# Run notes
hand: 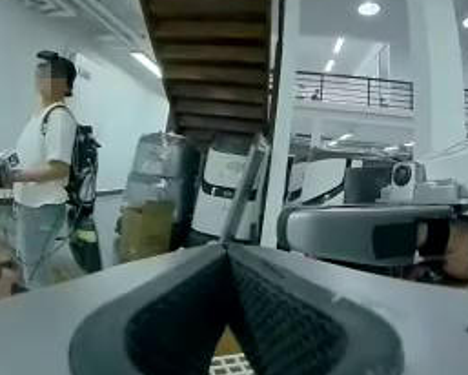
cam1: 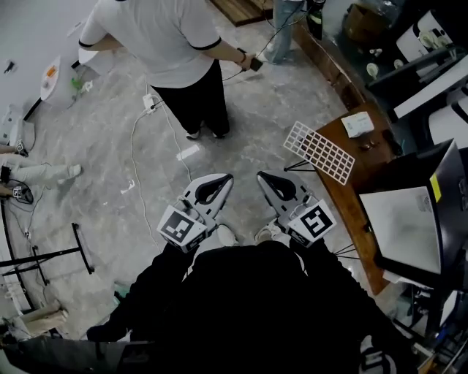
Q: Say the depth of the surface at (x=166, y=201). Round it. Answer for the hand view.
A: 7 ft
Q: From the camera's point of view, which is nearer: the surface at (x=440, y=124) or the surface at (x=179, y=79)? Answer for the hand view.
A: the surface at (x=440, y=124)
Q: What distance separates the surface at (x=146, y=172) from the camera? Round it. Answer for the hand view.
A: 8 ft
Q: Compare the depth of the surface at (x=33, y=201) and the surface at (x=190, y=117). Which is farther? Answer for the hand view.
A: the surface at (x=190, y=117)
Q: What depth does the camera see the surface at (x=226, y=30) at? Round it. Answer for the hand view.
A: 8 ft
